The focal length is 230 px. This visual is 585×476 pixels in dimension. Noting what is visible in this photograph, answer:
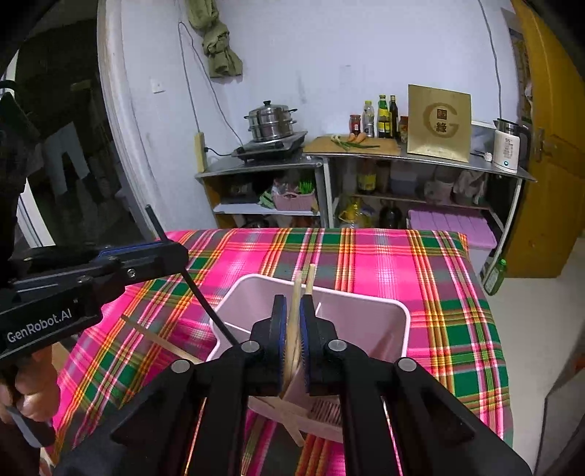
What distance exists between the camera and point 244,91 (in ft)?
4.086

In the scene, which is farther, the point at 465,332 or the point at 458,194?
the point at 458,194

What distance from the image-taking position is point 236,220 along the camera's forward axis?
1528 millimetres

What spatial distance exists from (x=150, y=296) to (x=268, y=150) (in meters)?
0.853

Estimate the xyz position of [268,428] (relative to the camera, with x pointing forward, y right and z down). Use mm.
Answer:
(191, -25, 206)

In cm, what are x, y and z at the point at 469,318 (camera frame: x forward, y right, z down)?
(24.2, 26.3, 10.6)

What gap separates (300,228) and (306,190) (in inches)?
24.44

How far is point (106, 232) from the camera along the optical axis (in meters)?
2.388

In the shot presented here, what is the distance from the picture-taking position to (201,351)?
288 mm

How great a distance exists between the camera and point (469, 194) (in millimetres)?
1000

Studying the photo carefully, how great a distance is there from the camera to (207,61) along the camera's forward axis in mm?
1025

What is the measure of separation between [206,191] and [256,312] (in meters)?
1.228

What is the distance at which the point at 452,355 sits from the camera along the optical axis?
21.0cm

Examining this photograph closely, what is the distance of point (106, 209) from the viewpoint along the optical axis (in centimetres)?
238.1

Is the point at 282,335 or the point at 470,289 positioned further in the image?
the point at 470,289

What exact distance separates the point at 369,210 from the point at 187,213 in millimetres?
1119

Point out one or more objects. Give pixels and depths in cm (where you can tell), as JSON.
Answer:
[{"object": "pink plastic utensil basket", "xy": [364, 300], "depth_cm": 16.2}, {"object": "counter", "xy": [457, 329], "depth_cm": 23.7}, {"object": "steel steamer pot", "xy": [270, 122], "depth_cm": 103.9}, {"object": "white kettle", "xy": [505, 150]}]

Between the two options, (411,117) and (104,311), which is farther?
(411,117)
